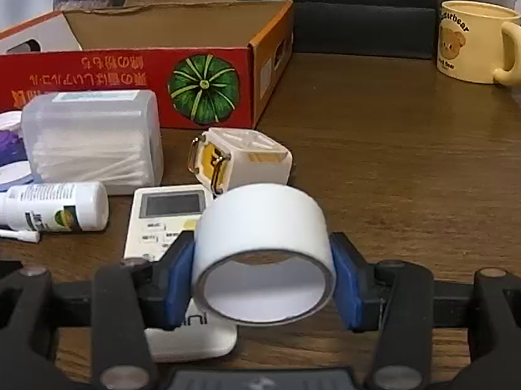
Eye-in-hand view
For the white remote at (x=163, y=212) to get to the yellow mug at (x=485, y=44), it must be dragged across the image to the right.
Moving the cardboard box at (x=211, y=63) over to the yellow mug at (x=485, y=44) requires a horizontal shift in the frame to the right.
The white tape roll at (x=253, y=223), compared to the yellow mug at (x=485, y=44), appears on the left side in the image.
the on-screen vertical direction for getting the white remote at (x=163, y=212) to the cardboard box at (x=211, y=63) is up
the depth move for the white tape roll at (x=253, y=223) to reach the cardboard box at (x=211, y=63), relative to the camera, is farther
